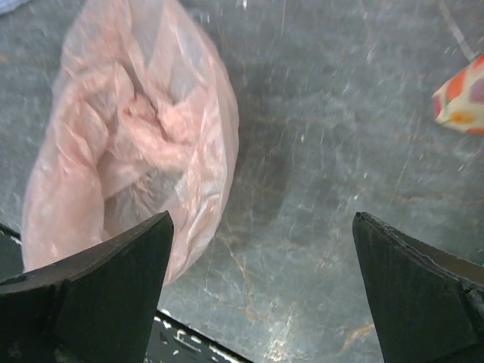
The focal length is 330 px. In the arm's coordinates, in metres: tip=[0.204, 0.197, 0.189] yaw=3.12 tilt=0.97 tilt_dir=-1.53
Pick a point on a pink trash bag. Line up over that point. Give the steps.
Pink trash bag: at (136, 160)
Where the gripper would land: (281, 213)
Offset right in the picture: about -0.146 m
Offset up in the picture: about 0.054 m
Picture right, in the arm's axes = (cos(yaw), sin(yaw)) = (cos(3.12), sin(3.12)) = (-1.000, 0.022)
Picture up, in the arm's axes = (-sin(yaw), cos(yaw)) = (-0.022, -1.000)
Move = offset right * picture right + offset up * picture up = -0.146 * (-1.000, 0.022) + 0.054 * (-0.022, -1.000) = (0.145, -0.057) m
Goal = tip + move = (0.204, 0.197) + (0.145, -0.057) = (0.349, 0.140) m
Length of the move = sqrt(0.145^2 + (-0.057)^2) = 0.156 m
Lined up before the move (within 0.02 m)? 0.156 >= 0.02, so no
